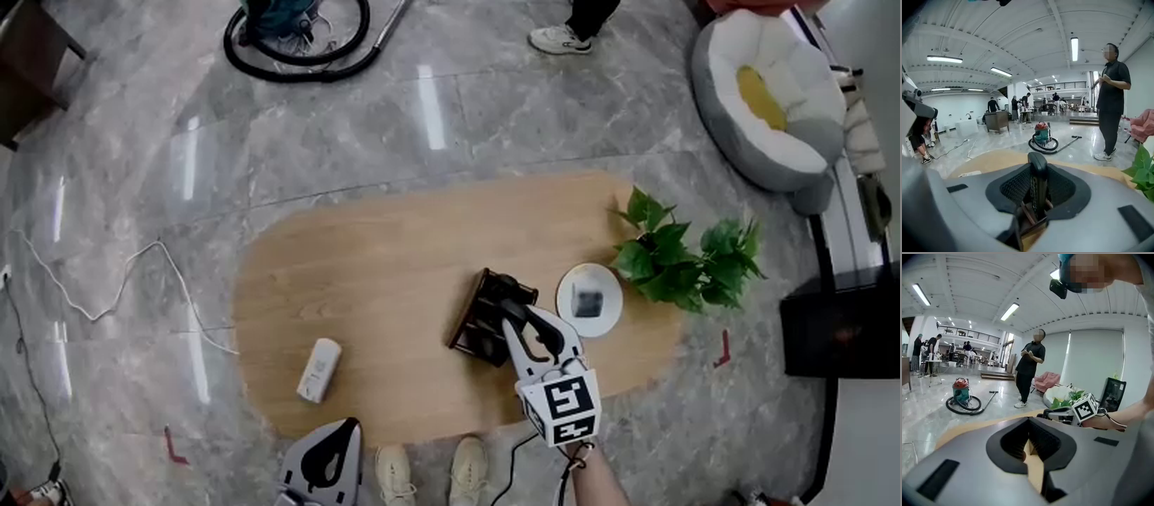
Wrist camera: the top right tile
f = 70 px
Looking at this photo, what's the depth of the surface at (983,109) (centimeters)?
564.0
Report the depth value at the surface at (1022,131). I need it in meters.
2.600
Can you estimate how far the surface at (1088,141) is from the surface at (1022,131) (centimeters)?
199.1
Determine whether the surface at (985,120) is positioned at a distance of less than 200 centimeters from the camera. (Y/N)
N
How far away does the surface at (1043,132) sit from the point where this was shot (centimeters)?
146.7
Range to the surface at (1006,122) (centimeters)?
265.8
